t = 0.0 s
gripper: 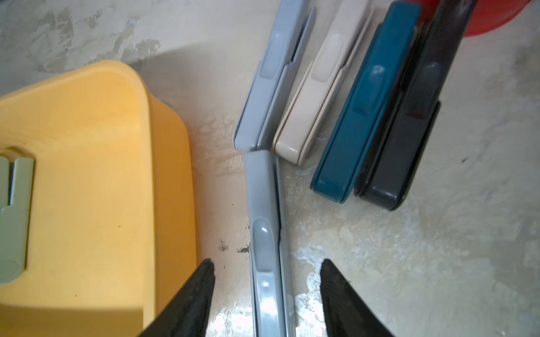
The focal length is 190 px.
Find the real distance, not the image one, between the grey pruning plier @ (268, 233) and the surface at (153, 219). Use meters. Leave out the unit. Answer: 0.077
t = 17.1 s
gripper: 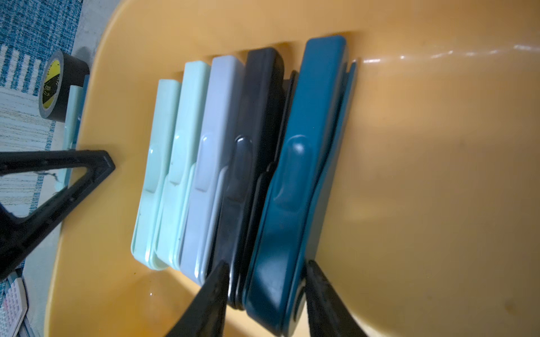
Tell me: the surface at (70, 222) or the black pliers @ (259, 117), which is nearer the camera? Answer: black pliers @ (259, 117)
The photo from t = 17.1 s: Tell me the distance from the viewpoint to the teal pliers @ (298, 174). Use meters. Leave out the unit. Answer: 0.088
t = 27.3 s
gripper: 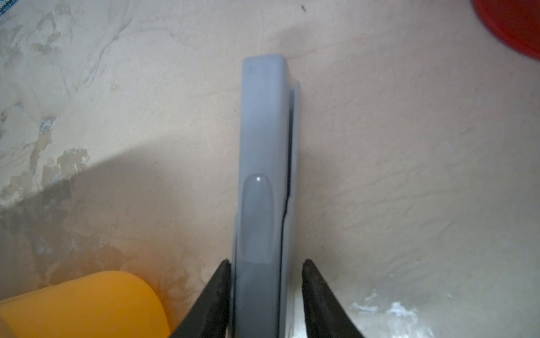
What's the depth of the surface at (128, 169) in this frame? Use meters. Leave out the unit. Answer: 0.146
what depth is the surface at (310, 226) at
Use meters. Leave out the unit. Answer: 0.109
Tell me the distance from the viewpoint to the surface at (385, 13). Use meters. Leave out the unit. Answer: 0.105
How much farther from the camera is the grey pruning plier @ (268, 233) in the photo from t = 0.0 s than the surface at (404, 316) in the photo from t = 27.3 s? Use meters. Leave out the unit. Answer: 0.042
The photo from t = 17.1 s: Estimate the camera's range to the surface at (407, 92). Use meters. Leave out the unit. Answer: 0.096
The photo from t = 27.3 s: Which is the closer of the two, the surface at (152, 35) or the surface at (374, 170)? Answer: surface at (374, 170)
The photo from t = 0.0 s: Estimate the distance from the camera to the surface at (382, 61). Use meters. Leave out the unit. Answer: 0.133
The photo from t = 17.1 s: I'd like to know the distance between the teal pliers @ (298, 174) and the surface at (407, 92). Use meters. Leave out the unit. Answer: 0.069
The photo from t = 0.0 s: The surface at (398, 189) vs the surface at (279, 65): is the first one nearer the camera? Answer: Yes
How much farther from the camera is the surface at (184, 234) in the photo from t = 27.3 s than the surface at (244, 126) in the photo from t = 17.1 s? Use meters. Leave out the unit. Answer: 0.024
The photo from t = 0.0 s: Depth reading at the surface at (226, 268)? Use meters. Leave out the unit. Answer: 0.177
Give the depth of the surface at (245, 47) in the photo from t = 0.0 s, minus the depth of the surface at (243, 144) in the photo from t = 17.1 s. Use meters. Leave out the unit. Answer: 0.096
